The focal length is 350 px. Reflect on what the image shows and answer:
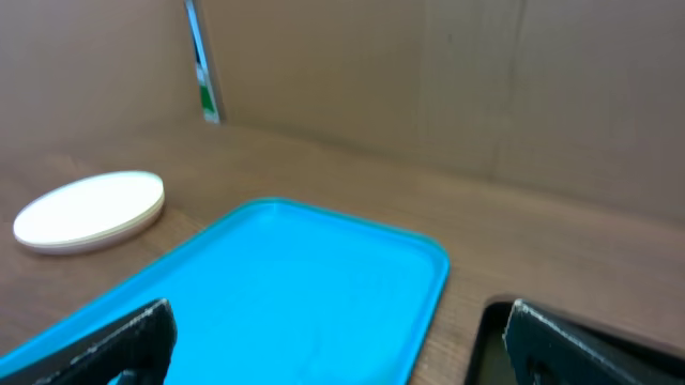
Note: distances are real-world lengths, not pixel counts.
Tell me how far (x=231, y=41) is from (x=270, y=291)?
721 millimetres

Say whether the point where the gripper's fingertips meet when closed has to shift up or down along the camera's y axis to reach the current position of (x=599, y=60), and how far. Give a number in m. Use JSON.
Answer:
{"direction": "up", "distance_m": 0.212}

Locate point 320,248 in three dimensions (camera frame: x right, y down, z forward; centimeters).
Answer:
(-2.4, 7.3, 44.2)

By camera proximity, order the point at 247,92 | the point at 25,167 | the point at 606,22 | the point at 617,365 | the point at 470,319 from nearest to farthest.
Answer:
1. the point at 617,365
2. the point at 470,319
3. the point at 606,22
4. the point at 25,167
5. the point at 247,92

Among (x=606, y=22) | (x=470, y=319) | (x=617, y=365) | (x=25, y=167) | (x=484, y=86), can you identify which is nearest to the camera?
(x=617, y=365)

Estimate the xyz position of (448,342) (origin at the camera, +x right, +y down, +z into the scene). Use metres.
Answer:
(0.100, 0.138, 0.314)

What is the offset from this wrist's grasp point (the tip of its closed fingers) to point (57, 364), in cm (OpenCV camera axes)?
(-4.9, -0.5, -3.5)

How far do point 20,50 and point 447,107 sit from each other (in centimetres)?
88.9

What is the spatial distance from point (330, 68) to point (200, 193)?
1.194 ft

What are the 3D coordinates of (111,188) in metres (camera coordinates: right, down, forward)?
(-0.368, -0.004, 0.557)

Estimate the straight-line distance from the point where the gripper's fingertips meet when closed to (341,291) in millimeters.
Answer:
288

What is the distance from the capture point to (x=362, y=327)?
0.328 m

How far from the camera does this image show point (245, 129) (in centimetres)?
93.5

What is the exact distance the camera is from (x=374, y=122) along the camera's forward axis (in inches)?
28.15

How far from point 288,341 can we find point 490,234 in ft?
1.000

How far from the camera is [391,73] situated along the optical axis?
0.649m

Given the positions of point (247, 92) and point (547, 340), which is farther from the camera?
point (247, 92)

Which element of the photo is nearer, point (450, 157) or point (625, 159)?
point (625, 159)

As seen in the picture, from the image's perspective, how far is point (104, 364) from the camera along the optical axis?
0.067 metres

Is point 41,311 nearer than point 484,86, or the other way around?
point 41,311

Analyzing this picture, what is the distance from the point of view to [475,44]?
546 millimetres

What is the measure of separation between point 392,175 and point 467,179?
135 mm

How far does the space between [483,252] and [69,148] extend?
0.930 meters

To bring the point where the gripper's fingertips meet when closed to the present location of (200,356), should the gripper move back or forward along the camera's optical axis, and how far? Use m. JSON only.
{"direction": "forward", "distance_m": 0.207}

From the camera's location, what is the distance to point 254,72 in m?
0.865

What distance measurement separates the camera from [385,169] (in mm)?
677

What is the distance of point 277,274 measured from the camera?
1.309 feet
